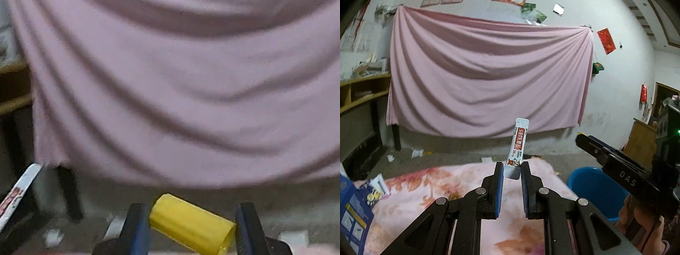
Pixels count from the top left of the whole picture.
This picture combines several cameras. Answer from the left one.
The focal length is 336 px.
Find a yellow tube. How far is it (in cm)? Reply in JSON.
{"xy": [190, 234], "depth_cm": 10.9}
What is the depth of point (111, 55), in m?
1.014
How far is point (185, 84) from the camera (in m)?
0.991
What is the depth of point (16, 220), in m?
1.356
